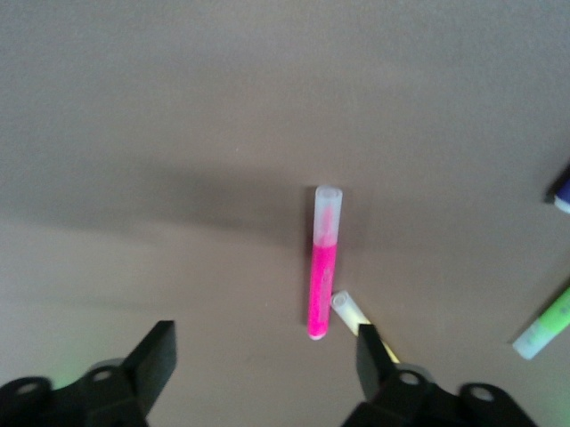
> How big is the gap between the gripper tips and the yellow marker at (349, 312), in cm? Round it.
12 cm
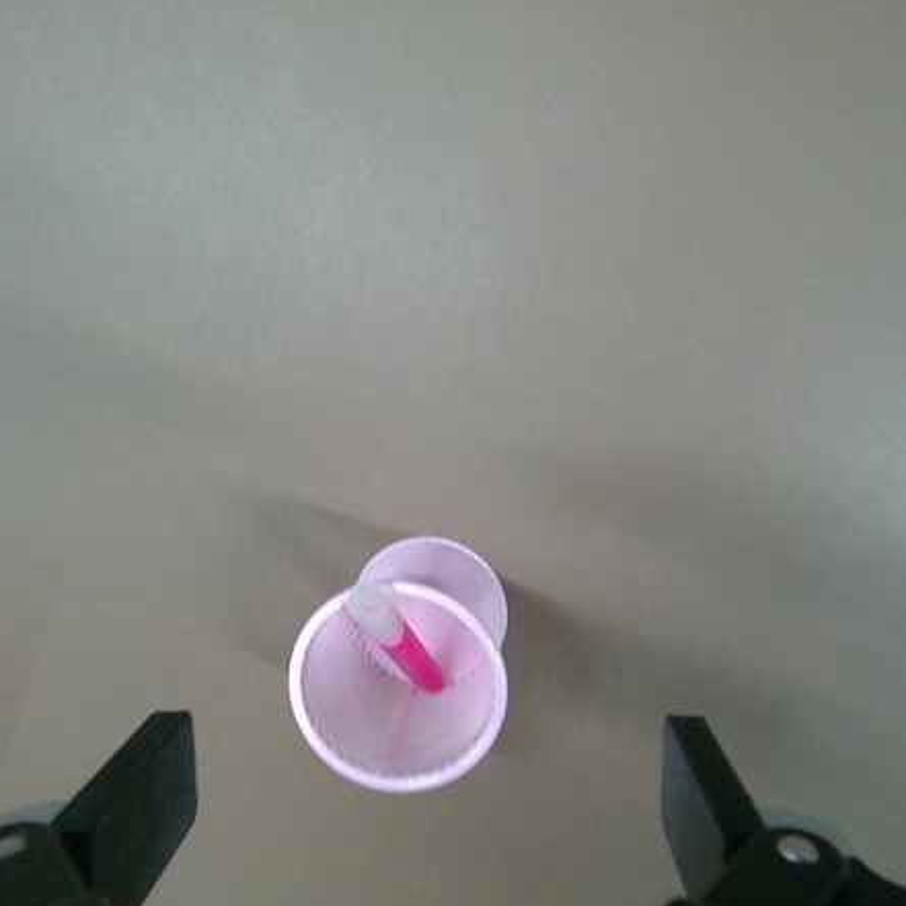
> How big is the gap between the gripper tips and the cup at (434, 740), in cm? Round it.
20 cm
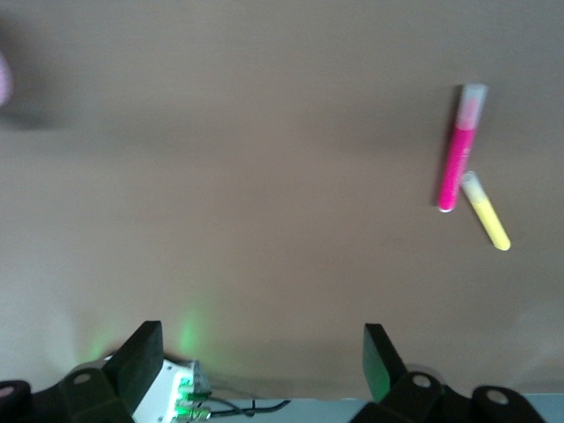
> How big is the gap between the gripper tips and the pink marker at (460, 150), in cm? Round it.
25 cm
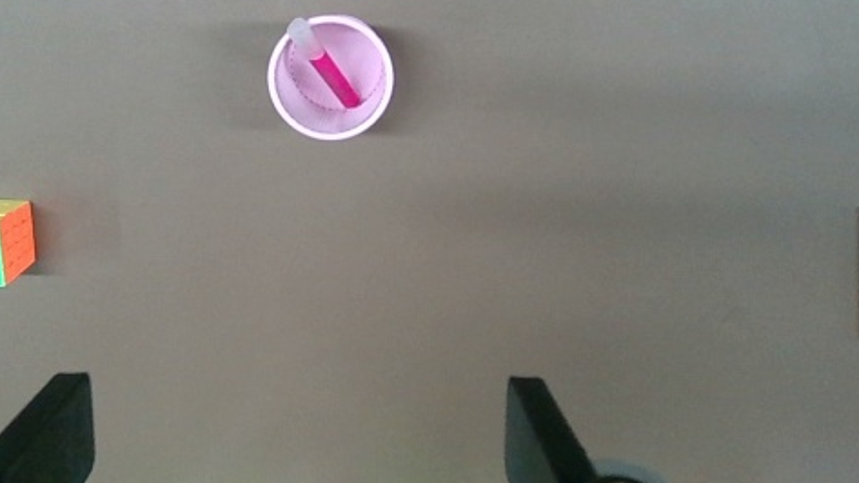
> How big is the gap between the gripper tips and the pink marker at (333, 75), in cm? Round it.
41 cm
